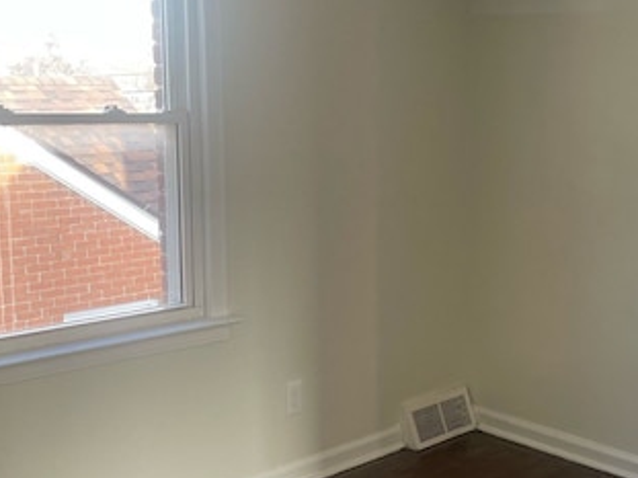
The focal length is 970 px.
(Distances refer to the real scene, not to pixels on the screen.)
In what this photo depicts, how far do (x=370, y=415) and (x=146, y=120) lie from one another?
1.42 metres

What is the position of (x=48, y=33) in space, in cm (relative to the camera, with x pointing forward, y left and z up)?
(282, 74, 56)

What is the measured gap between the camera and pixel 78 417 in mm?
2931

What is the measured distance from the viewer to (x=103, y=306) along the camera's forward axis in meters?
3.04

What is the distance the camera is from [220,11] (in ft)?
10.1

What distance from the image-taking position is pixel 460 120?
3853mm

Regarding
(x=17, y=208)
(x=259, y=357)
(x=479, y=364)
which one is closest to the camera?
(x=17, y=208)

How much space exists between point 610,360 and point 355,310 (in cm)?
96

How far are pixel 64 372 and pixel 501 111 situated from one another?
1.90m

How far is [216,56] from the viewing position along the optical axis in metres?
3.09

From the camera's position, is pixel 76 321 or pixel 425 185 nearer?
pixel 76 321

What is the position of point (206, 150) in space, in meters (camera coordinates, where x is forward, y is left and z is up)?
(3.11, 0.34, 0.27)

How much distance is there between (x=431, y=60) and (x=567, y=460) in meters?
1.62

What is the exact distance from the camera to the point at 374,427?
3.71m

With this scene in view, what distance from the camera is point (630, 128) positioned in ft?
10.9

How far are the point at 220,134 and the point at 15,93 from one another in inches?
24.7

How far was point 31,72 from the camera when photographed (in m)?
2.80

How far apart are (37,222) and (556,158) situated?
6.05 feet

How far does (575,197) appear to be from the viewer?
354cm

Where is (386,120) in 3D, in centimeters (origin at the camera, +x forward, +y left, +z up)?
(359, -25, 44)

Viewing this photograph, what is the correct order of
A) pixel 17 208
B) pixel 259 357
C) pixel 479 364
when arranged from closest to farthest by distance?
pixel 17 208, pixel 259 357, pixel 479 364

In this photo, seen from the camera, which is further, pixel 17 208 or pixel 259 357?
pixel 259 357
